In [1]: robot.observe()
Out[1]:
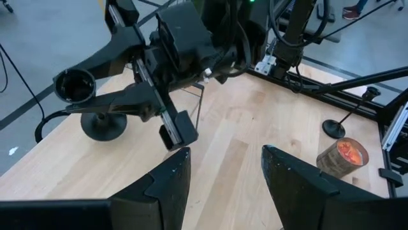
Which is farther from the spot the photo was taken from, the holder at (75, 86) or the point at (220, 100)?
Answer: point at (220, 100)
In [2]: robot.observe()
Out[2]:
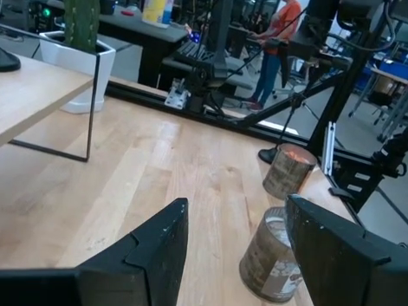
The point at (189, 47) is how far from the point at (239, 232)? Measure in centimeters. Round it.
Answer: 94
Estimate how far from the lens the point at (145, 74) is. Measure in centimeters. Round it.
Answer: 110
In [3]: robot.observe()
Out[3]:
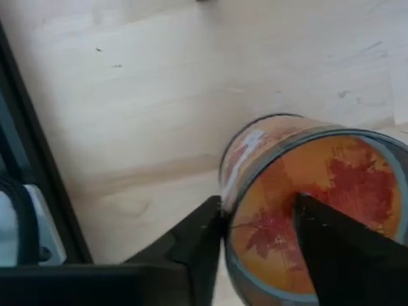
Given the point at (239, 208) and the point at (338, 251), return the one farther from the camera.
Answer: point at (239, 208)
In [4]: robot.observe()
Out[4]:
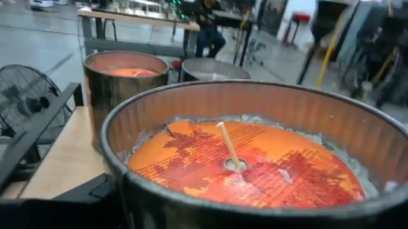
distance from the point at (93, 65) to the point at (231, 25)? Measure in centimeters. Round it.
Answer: 369
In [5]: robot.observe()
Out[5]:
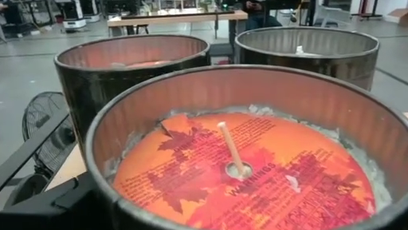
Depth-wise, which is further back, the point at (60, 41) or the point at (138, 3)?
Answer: point at (60, 41)
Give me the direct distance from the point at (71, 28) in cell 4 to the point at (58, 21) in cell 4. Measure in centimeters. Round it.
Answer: 67
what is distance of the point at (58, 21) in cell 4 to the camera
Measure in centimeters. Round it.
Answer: 463
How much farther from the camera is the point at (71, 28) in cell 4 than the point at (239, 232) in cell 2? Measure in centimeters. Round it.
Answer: 388
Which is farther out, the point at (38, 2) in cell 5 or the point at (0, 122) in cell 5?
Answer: point at (38, 2) in cell 5
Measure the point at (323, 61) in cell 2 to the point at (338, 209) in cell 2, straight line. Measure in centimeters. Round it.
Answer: 31
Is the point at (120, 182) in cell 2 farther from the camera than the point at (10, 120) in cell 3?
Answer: yes
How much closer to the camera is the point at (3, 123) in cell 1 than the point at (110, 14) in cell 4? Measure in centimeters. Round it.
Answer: 87
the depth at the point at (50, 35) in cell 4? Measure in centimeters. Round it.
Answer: 372
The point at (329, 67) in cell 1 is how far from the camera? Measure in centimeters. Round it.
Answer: 231
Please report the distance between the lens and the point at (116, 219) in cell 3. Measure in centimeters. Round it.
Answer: 19
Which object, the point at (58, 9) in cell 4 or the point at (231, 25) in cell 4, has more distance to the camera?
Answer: point at (58, 9) in cell 4
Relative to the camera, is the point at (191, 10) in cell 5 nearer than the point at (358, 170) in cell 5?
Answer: no
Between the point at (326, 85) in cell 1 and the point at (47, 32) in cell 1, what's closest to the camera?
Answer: point at (326, 85) in cell 1
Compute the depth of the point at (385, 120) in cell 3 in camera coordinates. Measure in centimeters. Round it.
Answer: 16
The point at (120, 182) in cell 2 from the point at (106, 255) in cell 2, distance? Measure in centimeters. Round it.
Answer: 41
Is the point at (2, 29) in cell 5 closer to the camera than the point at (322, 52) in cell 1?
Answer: no
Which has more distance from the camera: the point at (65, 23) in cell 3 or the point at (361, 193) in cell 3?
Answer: point at (65, 23) in cell 3
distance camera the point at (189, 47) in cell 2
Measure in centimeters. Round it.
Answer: 117
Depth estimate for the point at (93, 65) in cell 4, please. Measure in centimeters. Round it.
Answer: 20
